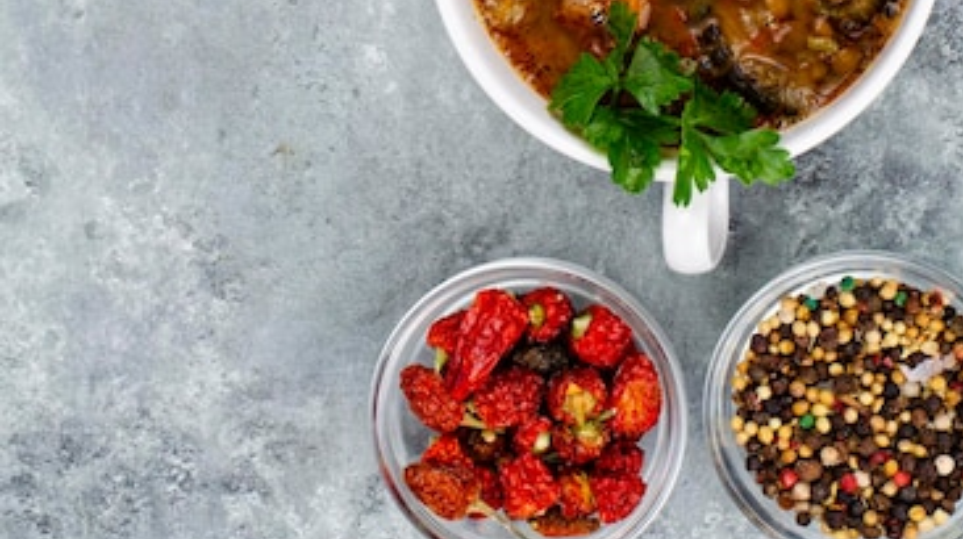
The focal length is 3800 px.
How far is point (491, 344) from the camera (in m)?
1.026
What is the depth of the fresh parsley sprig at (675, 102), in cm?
97.9
